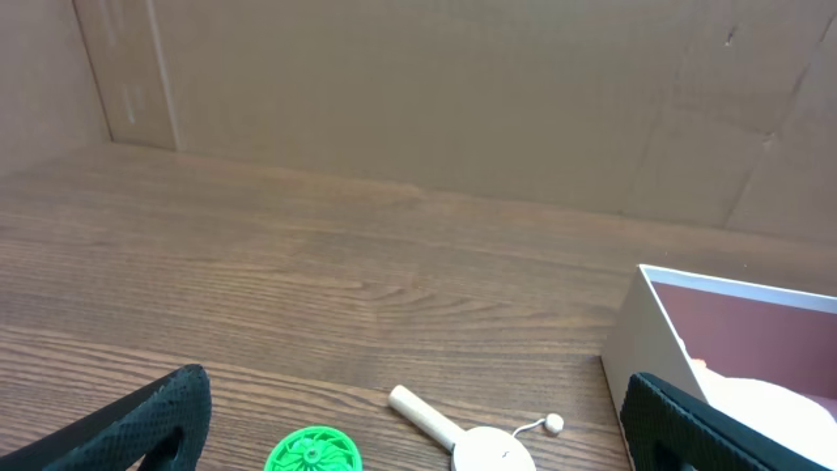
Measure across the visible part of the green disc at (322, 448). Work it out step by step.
Real span ≈ 4.4 cm
Edge pixels: (275, 448), (356, 448)
Span in the image = 356 - 275 = 81 px
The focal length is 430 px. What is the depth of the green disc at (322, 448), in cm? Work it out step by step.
Depth = focal length × real span / span in the image = 430 × 4.4 / 81 = 23.4 cm
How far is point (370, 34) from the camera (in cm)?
52.7
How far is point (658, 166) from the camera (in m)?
0.57
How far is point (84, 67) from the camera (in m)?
0.58
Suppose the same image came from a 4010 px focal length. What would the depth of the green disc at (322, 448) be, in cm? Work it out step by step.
Depth = focal length × real span / span in the image = 4010 × 4.4 / 81 = 217.8 cm
